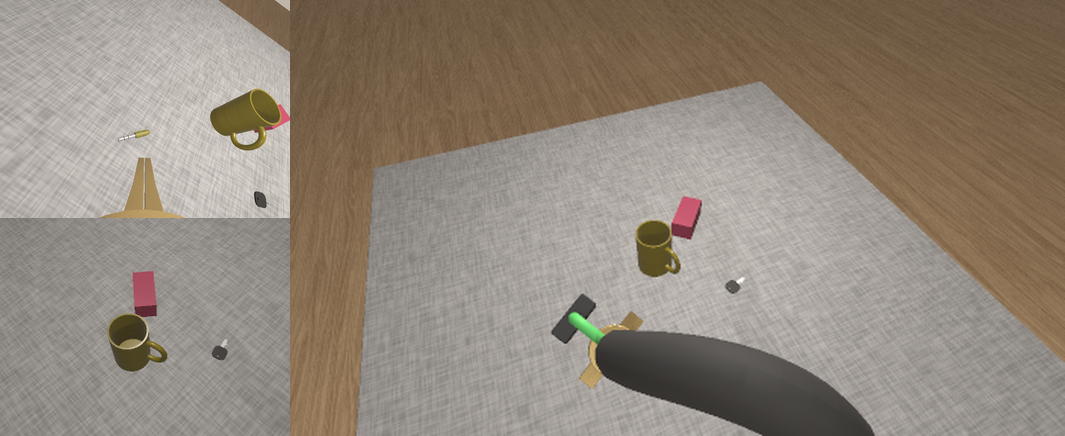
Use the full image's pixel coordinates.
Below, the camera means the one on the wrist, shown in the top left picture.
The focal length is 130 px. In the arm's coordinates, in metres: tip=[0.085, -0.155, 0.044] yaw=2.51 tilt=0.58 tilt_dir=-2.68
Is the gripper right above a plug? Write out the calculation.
Plug: pixel (135, 135)
Where the gripper would land: (127, 161)
Gap right in the image ≈ 0.010 m
Gap up in the image ≈ 0.042 m
Image right, in the arm's axes = (cos(yaw), sin(yaw)) = (cos(2.51), sin(2.51)) = (-0.807, 0.590)
Image up, in the arm's axes = (-sin(yaw), cos(yaw)) = (-0.590, -0.807)
Move = gap right × image right + gap up × image up = 0.010 × (-0.807, 0.590) + 0.042 × (-0.590, -0.807) = (-0.033, -0.028) m
Goal = tip + move = (0.085, -0.155) + (-0.033, -0.028) = (0.052, -0.183) m
Distance to move = √((-0.033)² + (-0.028)²) = 0.043 m
Lined up (within 0.02 m)? 0.043 ≥ 0.02, so no
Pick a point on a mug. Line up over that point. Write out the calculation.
Mug: pixel (246, 117)
Where the gripper would land: (127, 161)
Gap right in the image ≈ 0.192 m
Gap up in the image ≈ 0.073 m
Image right, in the arm's axes = (cos(yaw), sin(yaw)) = (cos(2.51), sin(2.51)) = (-0.807, 0.590)
Image up, in the arm's axes = (-sin(yaw), cos(yaw)) = (-0.590, -0.807)
Move = gap right × image right + gap up × image up = 0.192 × (-0.807, 0.590) + 0.073 × (-0.590, -0.807) = (-0.198, 0.054) m
Goal = tip + move = (0.085, -0.155) + (-0.198, 0.054) = (-0.113, -0.101) m
Distance to move = √((-0.198)² + 0.054²) = 0.205 m
Lined up before the move (within 0.02 m)? 0.205 ≥ 0.02, so no
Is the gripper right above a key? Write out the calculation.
Key: pixel (261, 200)
Where the gripper would land: (127, 161)
Gap right in the image ≈ 0.271 m
Gap up in the image ≈ -0.066 m
Image right, in the arm's axes = (cos(yaw), sin(yaw)) = (cos(2.51), sin(2.51)) = (-0.807, 0.590)
Image up, in the arm's axes = (-sin(yaw), cos(yaw)) = (-0.590, -0.807)
Move = gap right × image right + gap up × image up = 0.271 × (-0.807, 0.590) + (-0.066) × (-0.590, -0.807) = (-0.180, 0.213) m
Goal = tip + move = (0.085, -0.155) + (-0.180, 0.213) = (-0.095, 0.058) m
Distance to move = √((-0.180)² + 0.213²) = 0.279 m
Lined up (within 0.02 m)? 0.279 ≥ 0.02, so no
